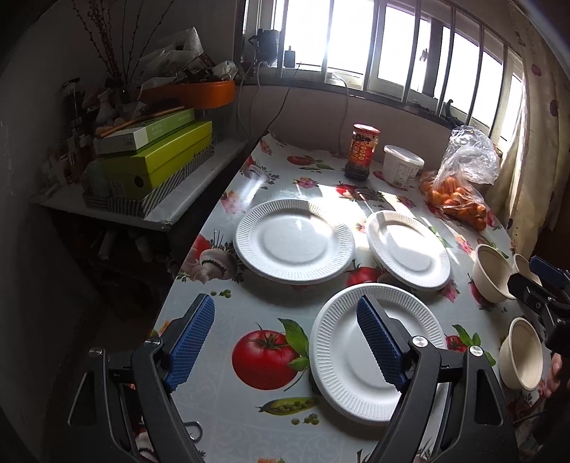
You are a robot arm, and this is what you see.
- Check whether point (326, 359) lies at a greater depth than point (212, 203).
- No
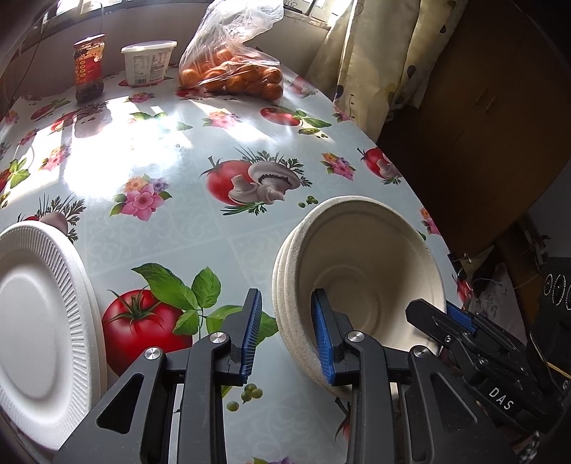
- Check whether point (403, 211) lies at a greater depth than point (251, 385).
- Yes
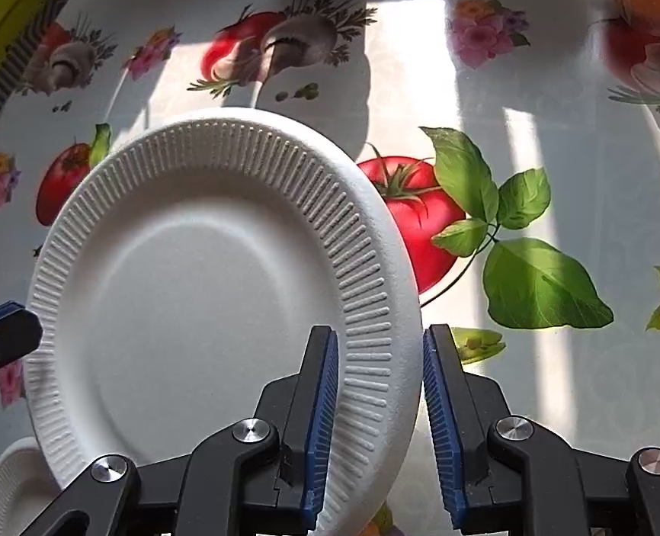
- Check whether point (343, 80) lies at a greater depth than point (569, 274).
- Yes
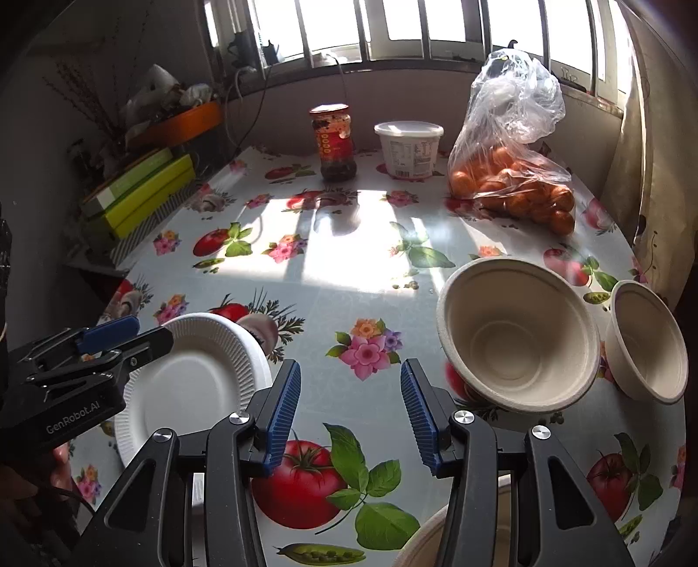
- Check whether point (301, 133) lies at a greater depth than point (539, 422).
- Yes
